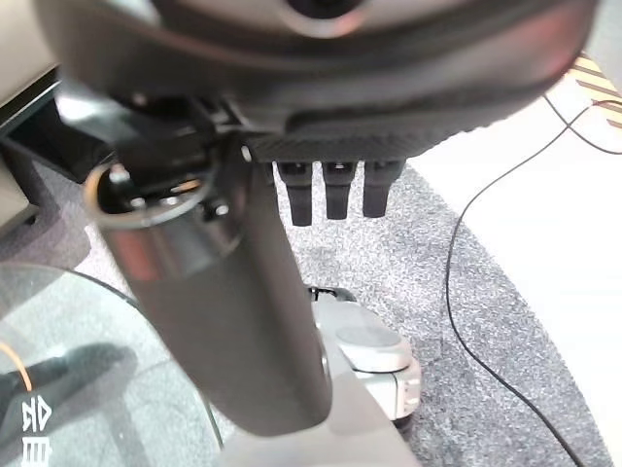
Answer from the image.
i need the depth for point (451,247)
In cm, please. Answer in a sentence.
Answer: From where the picture was taken, point (451,247) is about 57.5 centimeters away.
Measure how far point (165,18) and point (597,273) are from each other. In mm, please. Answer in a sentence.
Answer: Taking depth into account, point (165,18) and point (597,273) are 760 millimeters apart.
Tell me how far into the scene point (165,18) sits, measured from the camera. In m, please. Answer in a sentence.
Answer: Seen from the camera, point (165,18) lies at a depth of 0.041 meters.
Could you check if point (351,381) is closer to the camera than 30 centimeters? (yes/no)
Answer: Yes.
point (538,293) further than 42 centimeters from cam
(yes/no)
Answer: Yes.
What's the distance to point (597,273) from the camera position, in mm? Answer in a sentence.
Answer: Looking through the camera, point (597,273) is about 541 millimeters away.
